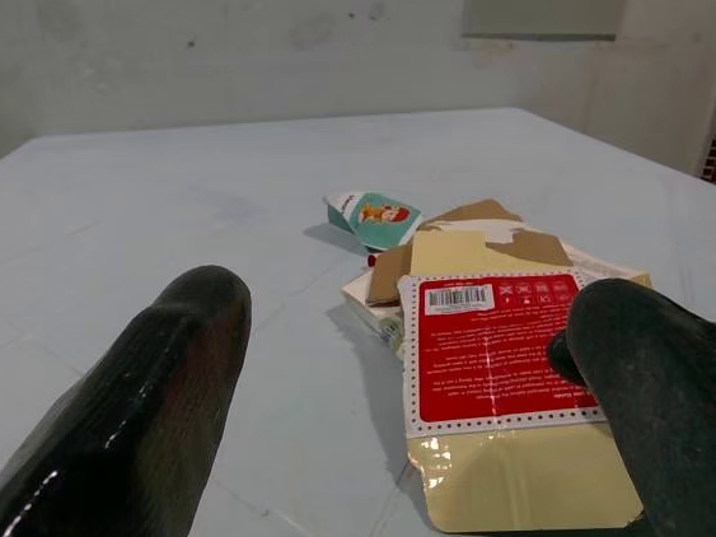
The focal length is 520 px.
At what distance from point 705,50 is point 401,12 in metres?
0.58

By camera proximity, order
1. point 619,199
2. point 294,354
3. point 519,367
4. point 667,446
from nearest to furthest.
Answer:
1. point 667,446
2. point 519,367
3. point 294,354
4. point 619,199

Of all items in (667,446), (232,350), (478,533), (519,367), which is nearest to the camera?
(667,446)

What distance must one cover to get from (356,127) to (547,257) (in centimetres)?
58.6

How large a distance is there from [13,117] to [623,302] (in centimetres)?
101.9

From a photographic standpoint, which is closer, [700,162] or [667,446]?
[667,446]

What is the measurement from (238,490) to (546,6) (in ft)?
2.98

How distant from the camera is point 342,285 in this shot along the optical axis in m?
0.34

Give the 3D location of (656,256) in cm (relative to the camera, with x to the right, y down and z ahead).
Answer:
(22.4, -0.9, 37.8)

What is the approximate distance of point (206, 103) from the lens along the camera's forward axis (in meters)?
0.86

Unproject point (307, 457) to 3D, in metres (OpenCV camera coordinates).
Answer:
(-0.021, 0.077, 0.214)

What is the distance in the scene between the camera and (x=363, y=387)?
9.91 inches

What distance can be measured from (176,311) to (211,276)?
0.75 inches

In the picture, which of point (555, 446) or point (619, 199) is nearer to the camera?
point (555, 446)

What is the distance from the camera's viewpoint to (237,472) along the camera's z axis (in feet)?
0.68

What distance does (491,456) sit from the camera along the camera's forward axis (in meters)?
0.20

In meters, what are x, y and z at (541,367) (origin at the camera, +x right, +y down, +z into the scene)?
(0.078, 0.042, 0.217)

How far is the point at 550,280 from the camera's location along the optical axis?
0.839ft

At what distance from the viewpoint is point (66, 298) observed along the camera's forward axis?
330 millimetres

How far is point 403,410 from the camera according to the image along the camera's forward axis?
8.55 inches

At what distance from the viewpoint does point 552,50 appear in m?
0.87

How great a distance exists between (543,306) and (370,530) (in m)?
0.13

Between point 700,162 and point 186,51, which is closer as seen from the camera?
point 186,51
